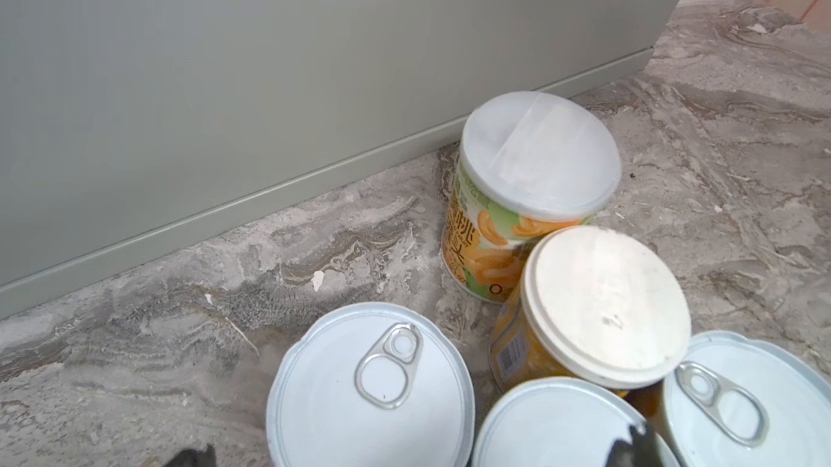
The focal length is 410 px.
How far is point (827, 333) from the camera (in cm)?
24.3
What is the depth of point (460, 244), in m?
0.23
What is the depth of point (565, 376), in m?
0.16
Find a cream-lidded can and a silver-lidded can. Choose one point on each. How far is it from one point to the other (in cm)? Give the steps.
Cream-lidded can: pixel (540, 165), depth ~ 18.4 cm
Silver-lidded can: pixel (372, 391), depth ~ 15.2 cm
Difference across the image ~ 11.2 cm
Depth difference = 18.4 - 15.2 = 3.2 cm
Distance = sqrt(difference across the image**2 + depth difference**2) = sqrt(11.2**2 + 3.2**2) = 11.6 cm
